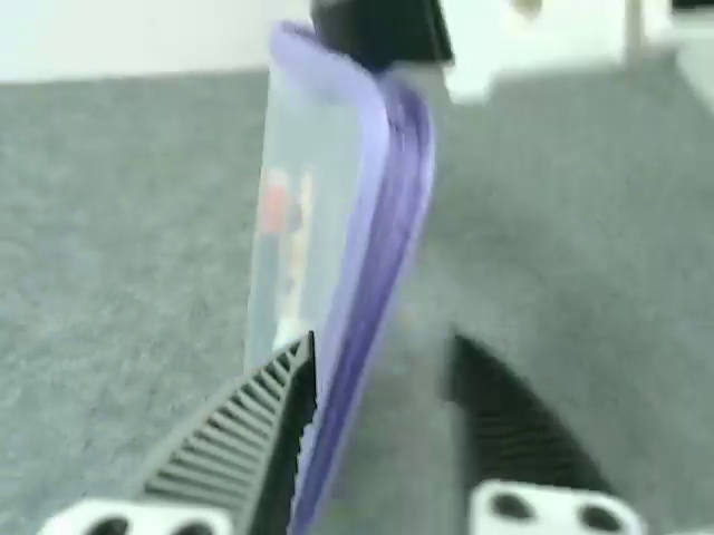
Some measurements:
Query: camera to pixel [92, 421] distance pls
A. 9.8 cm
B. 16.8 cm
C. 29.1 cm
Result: C.
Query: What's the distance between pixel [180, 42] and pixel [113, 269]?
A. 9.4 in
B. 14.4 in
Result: A.
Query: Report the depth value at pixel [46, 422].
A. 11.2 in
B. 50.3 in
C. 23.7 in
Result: A.
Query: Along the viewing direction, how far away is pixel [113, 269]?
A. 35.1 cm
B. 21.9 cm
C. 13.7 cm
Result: A.
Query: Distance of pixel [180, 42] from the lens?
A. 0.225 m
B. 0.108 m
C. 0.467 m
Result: C.
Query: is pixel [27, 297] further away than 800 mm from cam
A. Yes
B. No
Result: B.
